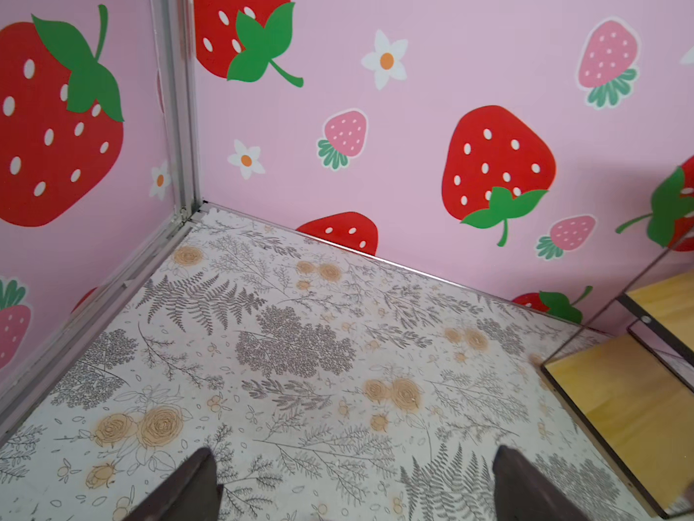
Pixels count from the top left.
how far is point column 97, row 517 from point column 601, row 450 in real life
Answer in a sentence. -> Point column 97, row 517 lies at a distance from point column 601, row 450 of about 57 cm.
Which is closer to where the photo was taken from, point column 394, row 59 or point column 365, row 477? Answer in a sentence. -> Of the two, point column 394, row 59 and point column 365, row 477, the one nearest the camera is point column 365, row 477.
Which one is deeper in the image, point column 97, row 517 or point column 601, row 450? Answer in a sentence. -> Of point column 601, row 450 and point column 97, row 517, the one with the larger depth is point column 601, row 450.
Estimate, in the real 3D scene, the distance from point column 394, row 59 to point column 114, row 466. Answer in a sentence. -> The Euclidean distance from point column 394, row 59 to point column 114, row 466 measures 52 cm.
